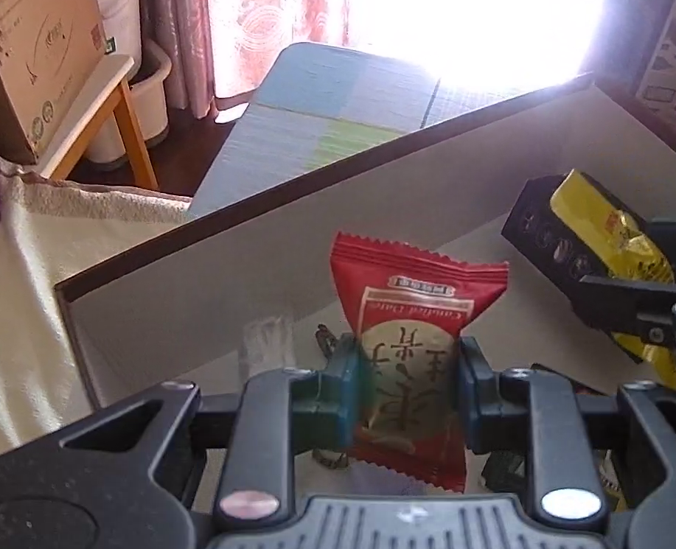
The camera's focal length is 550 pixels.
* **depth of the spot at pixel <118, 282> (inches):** 8.9
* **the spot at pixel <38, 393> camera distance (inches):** 23.2
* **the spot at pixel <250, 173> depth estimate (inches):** 16.3
